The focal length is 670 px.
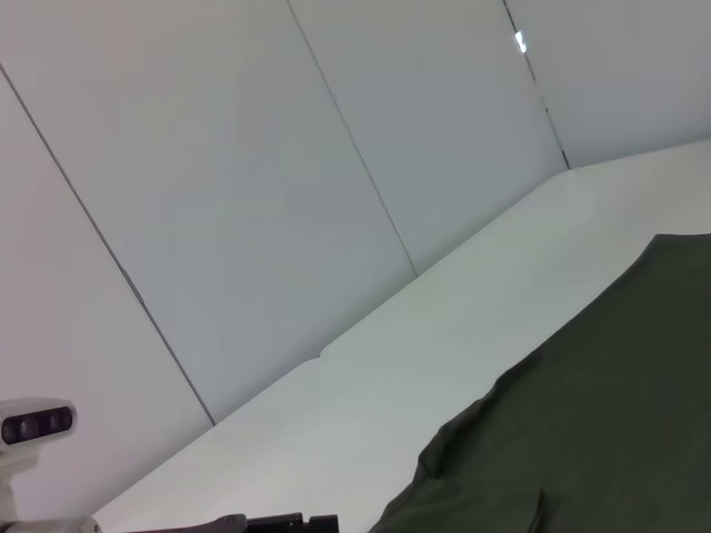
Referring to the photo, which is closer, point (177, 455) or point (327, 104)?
point (177, 455)

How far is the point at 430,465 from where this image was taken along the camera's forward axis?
0.51m

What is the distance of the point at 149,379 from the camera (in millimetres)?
831

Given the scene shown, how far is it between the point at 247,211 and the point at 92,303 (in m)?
0.23

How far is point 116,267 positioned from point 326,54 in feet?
1.40

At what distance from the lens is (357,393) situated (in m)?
0.73

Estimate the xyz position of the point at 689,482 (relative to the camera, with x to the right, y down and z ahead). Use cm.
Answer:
(18.6, 12.1, 38.6)

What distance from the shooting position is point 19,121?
75.8 cm

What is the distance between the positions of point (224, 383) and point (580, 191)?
60.6cm

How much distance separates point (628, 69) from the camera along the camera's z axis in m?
1.03

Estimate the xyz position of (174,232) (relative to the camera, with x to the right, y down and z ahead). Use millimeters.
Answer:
(-236, -47, 856)

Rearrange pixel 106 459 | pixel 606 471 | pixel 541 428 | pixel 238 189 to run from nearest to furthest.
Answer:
pixel 606 471 < pixel 541 428 < pixel 106 459 < pixel 238 189

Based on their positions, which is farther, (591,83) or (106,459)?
(591,83)

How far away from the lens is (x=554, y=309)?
0.70 metres

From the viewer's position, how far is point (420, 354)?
2.454 ft

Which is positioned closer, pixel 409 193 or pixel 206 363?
pixel 206 363

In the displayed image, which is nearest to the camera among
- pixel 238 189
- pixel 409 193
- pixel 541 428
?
pixel 541 428

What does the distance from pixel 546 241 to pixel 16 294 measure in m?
0.65

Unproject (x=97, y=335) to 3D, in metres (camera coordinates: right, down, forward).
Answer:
(-0.311, 0.078, 0.799)

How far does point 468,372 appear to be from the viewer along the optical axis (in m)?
0.65

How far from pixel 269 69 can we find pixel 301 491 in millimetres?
584

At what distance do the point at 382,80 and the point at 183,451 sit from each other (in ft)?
1.99

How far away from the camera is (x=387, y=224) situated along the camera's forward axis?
3.426 feet
